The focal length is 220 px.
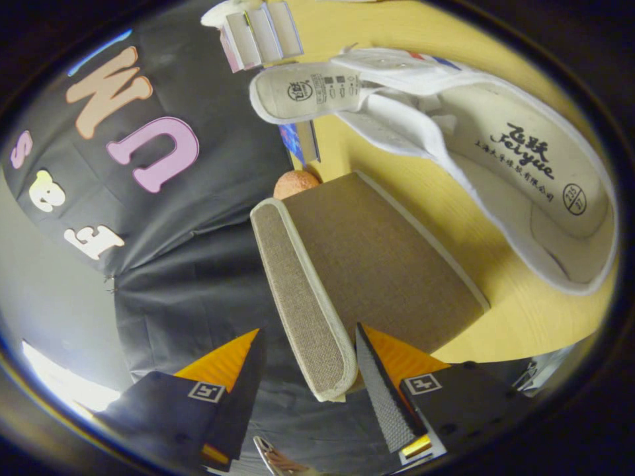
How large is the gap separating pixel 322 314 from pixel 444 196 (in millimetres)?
164

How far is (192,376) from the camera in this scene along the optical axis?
0.223 feet

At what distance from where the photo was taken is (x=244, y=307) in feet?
2.31

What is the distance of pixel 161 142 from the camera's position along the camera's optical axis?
1.812 feet

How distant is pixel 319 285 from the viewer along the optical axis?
6.70 inches

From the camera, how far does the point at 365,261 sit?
0.20 meters

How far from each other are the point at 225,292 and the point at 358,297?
0.71m

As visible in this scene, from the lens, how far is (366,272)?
189 millimetres

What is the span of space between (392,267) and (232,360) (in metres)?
0.16

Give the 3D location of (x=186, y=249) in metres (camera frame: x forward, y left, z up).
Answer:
(0.884, 0.613, -0.057)

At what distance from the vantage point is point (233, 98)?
1.808ft

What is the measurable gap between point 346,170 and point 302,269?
0.24 meters

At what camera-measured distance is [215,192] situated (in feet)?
2.69

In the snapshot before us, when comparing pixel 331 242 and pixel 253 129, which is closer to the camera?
pixel 331 242

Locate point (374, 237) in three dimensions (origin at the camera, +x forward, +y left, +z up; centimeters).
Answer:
(21.6, -5.8, 0.1)

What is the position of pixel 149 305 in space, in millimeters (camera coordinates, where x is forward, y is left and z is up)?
(748, 788, -358)

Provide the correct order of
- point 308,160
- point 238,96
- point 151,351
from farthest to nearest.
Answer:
point 151,351 → point 238,96 → point 308,160

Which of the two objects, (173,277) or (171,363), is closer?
(171,363)

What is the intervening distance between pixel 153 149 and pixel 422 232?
860 mm

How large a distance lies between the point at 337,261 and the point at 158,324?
96.2 centimetres

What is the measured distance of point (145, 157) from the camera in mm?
560

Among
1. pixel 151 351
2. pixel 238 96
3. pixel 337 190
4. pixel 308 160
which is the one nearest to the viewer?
pixel 337 190

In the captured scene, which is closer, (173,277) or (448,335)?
(448,335)
